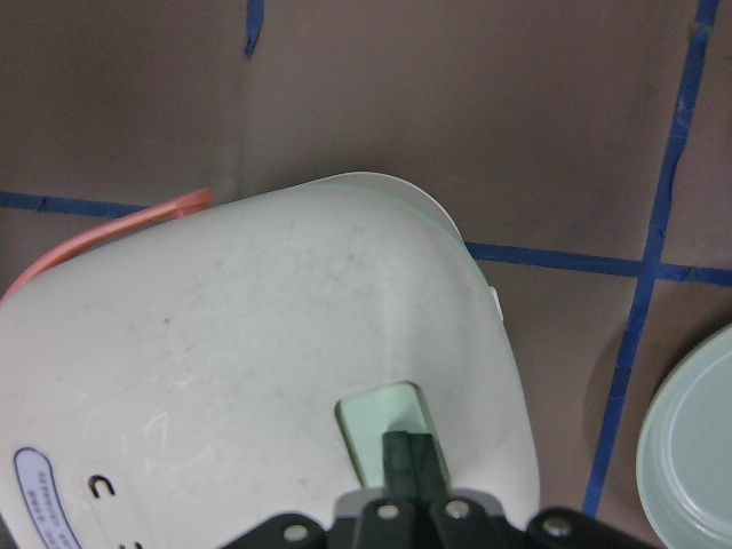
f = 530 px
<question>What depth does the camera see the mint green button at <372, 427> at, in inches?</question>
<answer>Around 6.1 inches.</answer>
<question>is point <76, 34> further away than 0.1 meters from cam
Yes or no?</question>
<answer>Yes.</answer>
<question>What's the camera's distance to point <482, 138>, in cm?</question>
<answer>Around 30.2 centimeters.</answer>
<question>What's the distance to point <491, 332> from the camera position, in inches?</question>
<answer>Around 6.4 inches.</answer>
